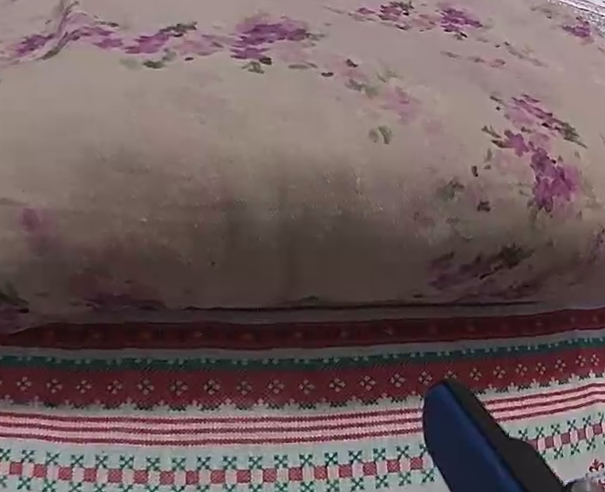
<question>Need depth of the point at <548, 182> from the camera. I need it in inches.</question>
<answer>about 7.4 inches</answer>
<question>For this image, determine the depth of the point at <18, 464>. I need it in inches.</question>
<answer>about 6.9 inches</answer>
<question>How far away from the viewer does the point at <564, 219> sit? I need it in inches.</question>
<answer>about 7.5 inches</answer>
